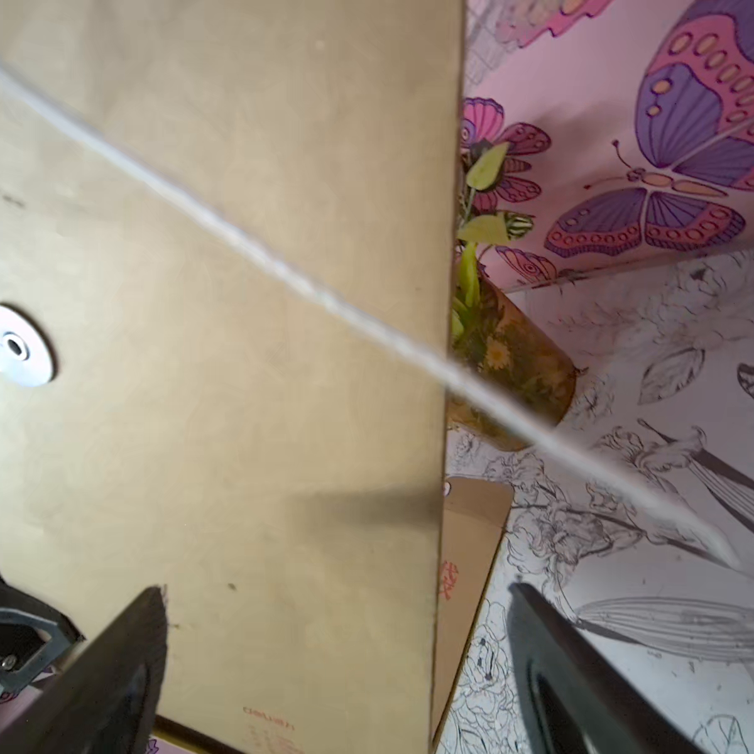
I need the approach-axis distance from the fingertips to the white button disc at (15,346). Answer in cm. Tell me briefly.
6.4 cm forward.

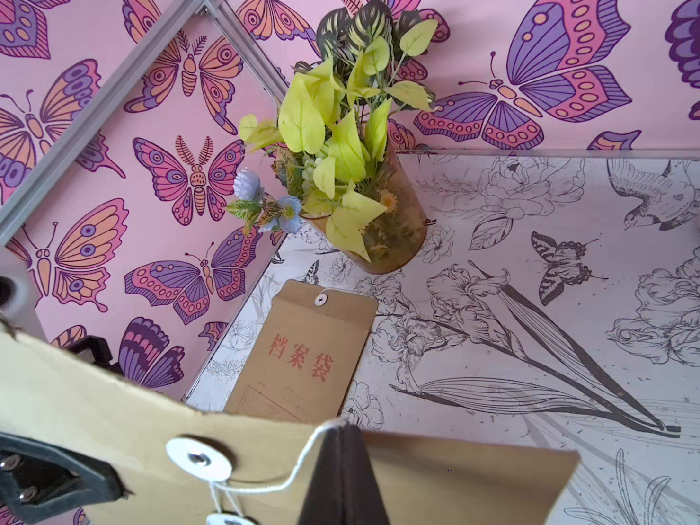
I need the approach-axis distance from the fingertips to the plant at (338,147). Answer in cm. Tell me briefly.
36.9 cm forward.

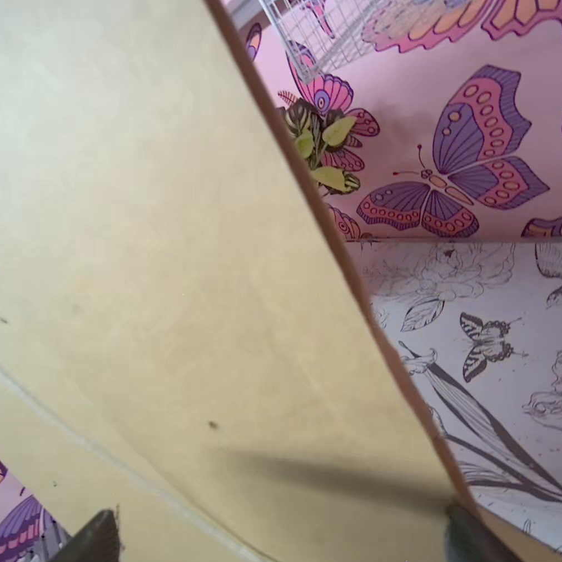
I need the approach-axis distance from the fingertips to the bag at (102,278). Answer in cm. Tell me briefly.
3.5 cm forward.

